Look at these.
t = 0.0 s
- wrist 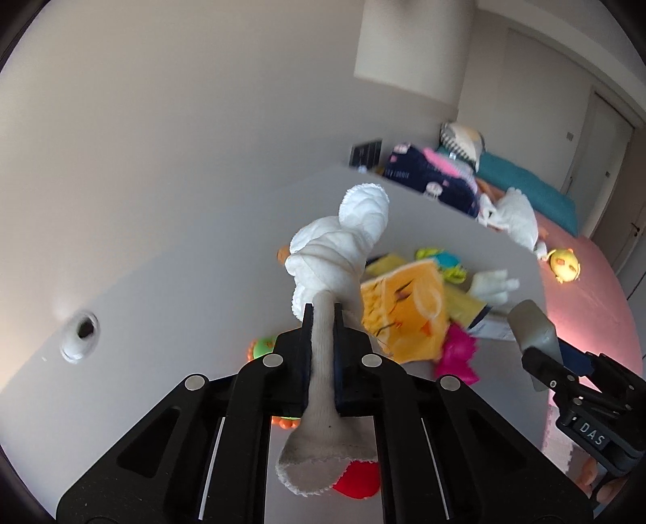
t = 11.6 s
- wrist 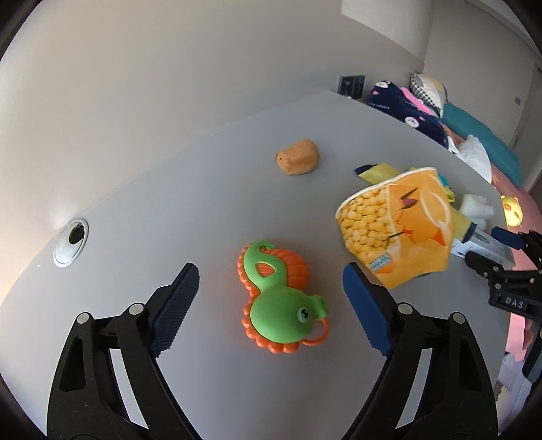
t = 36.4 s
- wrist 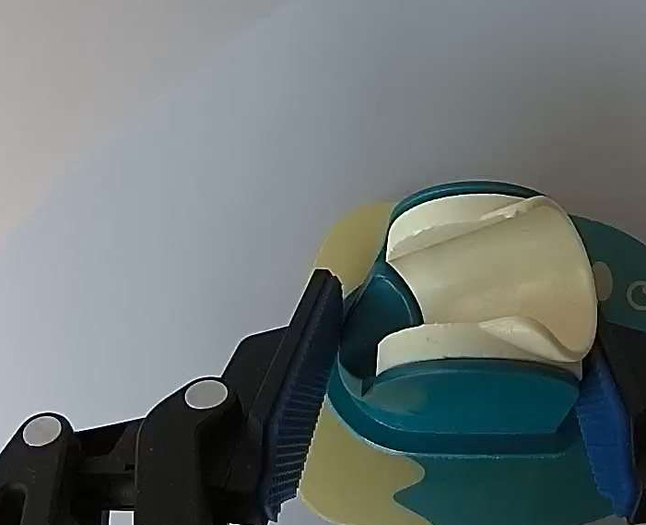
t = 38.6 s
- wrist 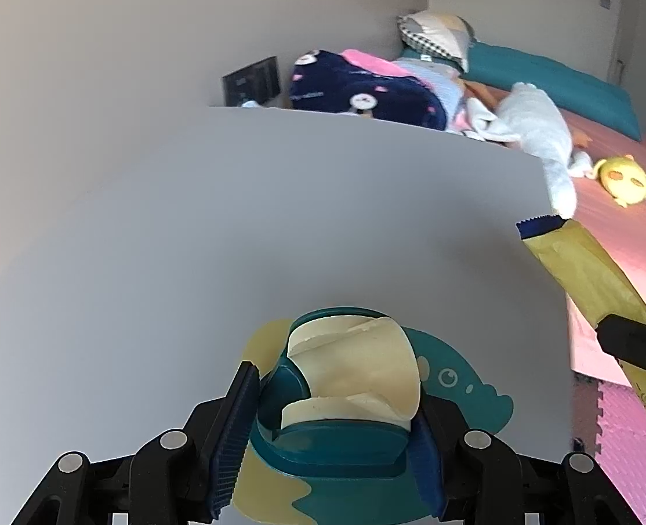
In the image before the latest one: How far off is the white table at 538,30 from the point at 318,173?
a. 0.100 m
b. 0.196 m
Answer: a
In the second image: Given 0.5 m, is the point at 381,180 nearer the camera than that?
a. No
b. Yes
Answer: b
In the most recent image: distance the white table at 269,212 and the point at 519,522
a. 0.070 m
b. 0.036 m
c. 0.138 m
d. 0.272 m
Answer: d
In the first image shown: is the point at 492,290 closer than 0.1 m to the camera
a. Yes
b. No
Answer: b
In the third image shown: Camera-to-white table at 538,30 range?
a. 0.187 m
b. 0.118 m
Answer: a
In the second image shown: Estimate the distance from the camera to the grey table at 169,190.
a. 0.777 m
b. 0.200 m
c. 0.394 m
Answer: b
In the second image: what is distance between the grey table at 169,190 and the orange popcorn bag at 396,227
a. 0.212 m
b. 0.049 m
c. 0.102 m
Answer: a
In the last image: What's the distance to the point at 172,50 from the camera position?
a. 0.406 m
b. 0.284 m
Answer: a
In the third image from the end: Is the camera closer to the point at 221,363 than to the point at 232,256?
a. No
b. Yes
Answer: b
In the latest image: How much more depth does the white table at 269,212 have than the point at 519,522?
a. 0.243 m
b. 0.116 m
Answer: a
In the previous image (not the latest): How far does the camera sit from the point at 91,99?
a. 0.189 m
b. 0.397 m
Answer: a
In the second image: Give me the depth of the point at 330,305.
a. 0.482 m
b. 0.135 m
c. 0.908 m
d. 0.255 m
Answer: b
